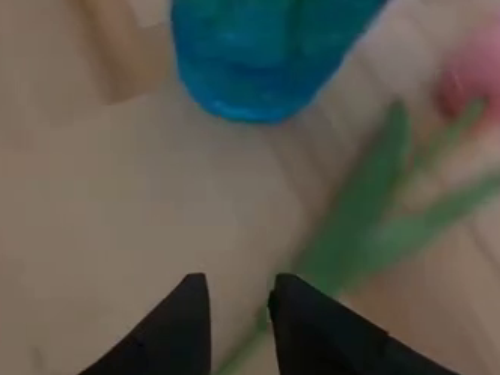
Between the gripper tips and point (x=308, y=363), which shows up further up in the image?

the gripper tips

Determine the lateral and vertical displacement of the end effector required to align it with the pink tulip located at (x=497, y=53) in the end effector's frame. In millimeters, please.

right: 100 mm; up: 47 mm

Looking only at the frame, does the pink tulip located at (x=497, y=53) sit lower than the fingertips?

no

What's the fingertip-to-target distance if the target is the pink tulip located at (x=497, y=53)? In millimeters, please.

145 mm

